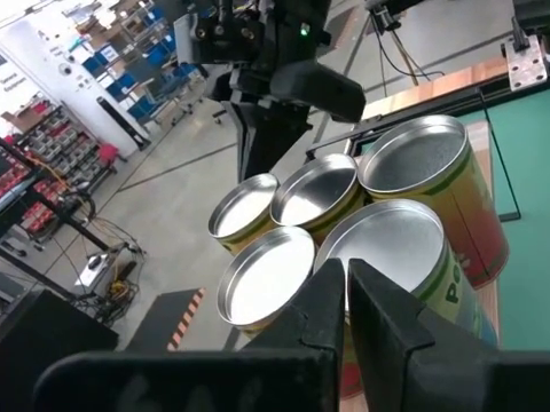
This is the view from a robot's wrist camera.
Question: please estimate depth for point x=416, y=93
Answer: Around 2.4 feet

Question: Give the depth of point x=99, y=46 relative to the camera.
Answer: Around 17.7 feet

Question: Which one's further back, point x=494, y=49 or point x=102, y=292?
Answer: Point x=102, y=292

